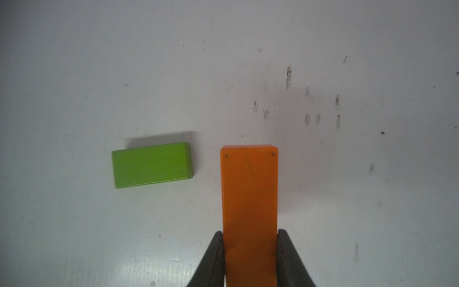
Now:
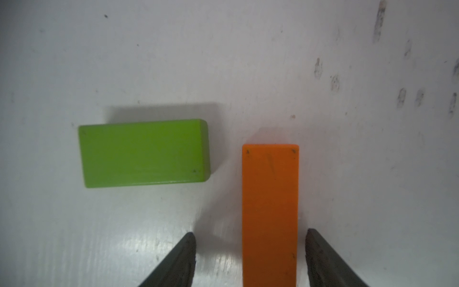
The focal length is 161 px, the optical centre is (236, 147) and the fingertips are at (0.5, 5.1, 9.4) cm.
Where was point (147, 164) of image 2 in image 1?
[153, 171]
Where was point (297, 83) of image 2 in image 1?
[243, 116]
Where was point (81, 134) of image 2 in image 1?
[113, 156]
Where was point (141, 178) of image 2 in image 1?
[150, 179]
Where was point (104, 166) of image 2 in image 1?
[127, 174]
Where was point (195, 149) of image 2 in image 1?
[182, 159]
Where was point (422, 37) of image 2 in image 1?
[314, 85]
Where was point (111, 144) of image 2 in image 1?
[131, 160]
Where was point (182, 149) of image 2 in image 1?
[174, 160]
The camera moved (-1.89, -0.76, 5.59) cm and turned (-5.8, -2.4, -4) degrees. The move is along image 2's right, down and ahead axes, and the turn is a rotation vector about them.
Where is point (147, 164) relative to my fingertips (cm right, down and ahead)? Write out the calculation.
Match in image 1: (153, 171)
Lens distortion: small, but non-square pixels can throw off triangulation
Estimated depth ≈ 7.8 cm
Right of the camera = (x - centre x) · depth / focal length = (147 - 236) · 7.8 / 161 = -4.3 cm
Down from the camera = (y - centre y) · depth / focal length = (164 - 147) · 7.8 / 161 = 0.8 cm
Offset = (right, down, depth) - fingertips = (-4.3, 0.8, 7.8) - (0.5, 5.1, 9.4) = (-4.8, -4.3, -1.6) cm
Is that point where the fingertips would close? no
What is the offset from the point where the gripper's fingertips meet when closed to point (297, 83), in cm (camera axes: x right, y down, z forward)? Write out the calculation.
Match in image 1: (243, 116)
Lens distortion: small
Corrected for the turn = (243, 116) rotated by (5.8, 2.4, 4) degrees = (253, 99)
Disparity in x = 253 - 297 = -44 px
Pixels from centre = 253 - 236 = 17 px
Depth = (focal length · move right - pixels from centre · move ahead) / disparity = (161 · (-1.89) - 17 · 5.59) / (-44) = (-304.29 - 95.03) / (-44) = -399.32 / (-44) = 9.1 cm
Right of the camera ≈ 3.4 cm
Down from the camera ≈ -3.4 cm
Offset = (right, down, depth) - fingertips = (3.4, -3.4, 9.1) - (0.5, 5.1, 9.4) = (2.9, -8.5, -0.3) cm
Is that point where the fingertips would close? no
